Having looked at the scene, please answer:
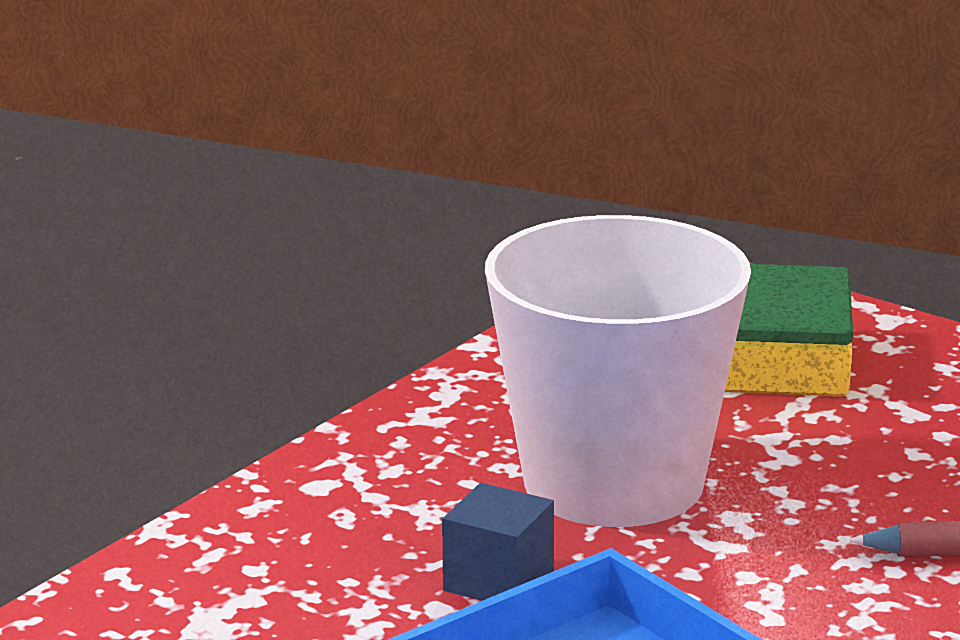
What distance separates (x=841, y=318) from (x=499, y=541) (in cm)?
19.8

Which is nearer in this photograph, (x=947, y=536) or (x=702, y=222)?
(x=947, y=536)

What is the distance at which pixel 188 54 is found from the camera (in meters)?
1.47

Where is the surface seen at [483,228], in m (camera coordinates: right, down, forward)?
(0.001, -0.038, 1.123)

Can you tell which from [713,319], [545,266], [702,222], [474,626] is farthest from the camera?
[702,222]

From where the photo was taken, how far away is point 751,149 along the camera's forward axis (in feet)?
4.48

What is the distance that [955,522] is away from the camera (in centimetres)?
87.4

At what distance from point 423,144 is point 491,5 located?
0.09 meters

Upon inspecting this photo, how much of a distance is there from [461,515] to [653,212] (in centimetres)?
31.8

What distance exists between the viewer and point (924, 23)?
4.269 feet

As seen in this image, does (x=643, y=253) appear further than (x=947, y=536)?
Yes

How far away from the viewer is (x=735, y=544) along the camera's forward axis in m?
0.88

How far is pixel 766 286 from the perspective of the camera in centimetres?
100.2

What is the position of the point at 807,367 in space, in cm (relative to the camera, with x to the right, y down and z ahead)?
(11.9, 1.7, 97.4)

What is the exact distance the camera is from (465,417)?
967 mm

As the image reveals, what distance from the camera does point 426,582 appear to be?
863 mm

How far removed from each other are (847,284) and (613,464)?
0.17 m
